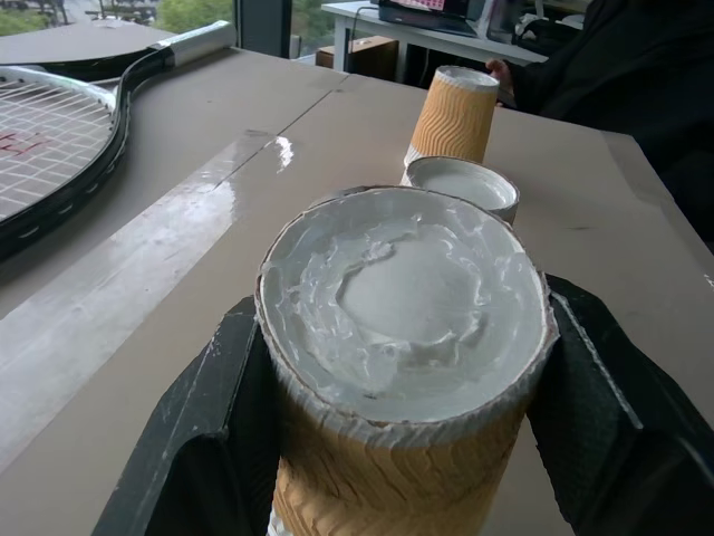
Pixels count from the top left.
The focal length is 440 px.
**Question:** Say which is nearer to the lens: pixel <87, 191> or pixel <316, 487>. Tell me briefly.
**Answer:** That's pixel <316, 487>.

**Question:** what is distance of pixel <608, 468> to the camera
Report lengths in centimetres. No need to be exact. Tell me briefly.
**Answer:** I'd say 6 centimeters.

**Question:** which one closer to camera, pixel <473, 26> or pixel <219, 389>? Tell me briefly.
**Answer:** I'd say pixel <219, 389>.

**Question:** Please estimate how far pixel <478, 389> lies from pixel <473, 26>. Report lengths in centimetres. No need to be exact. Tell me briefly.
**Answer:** ~144 centimeters

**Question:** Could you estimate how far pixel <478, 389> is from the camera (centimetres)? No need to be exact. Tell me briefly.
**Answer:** The depth is 7 centimeters.

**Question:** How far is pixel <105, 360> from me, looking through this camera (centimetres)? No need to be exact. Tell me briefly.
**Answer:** Estimated at 19 centimeters.

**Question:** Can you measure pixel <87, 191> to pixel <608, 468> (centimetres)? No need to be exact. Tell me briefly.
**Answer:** Estimated: 30 centimeters.

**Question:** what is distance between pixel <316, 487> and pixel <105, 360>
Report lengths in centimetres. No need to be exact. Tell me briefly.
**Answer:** Straight line: 15 centimeters.

